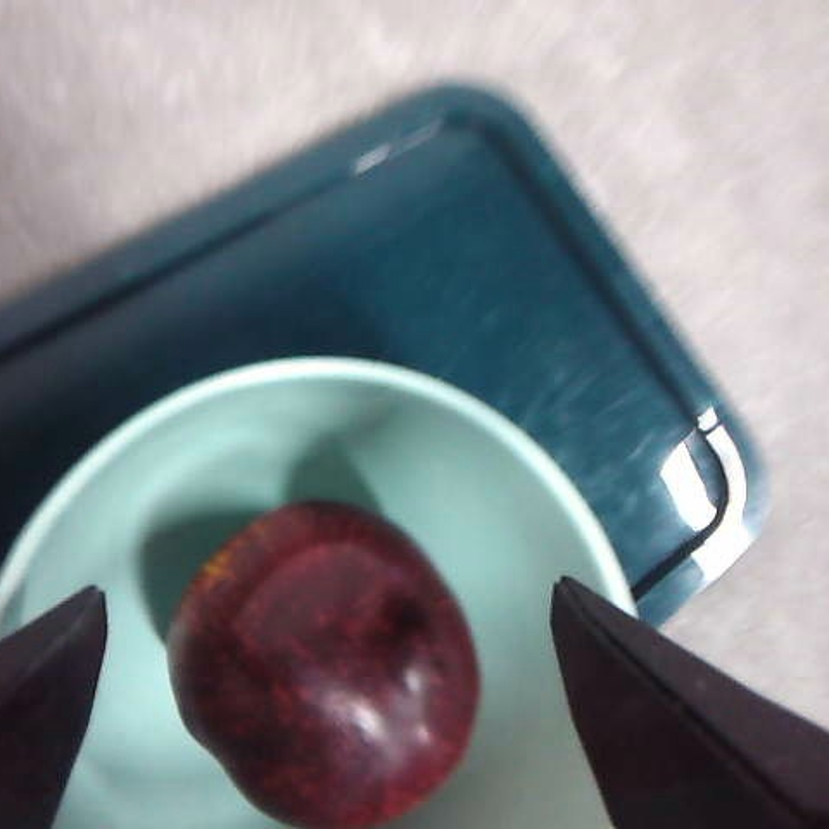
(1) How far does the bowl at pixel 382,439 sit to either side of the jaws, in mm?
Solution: 11 mm to the right.
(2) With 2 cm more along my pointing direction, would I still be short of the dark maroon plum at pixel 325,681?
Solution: No.
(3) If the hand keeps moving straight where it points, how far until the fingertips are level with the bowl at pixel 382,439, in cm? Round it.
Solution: Around 7 cm.
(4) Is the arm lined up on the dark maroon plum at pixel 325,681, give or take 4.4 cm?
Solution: Yes.
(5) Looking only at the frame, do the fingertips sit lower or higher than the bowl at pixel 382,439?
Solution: Lower.
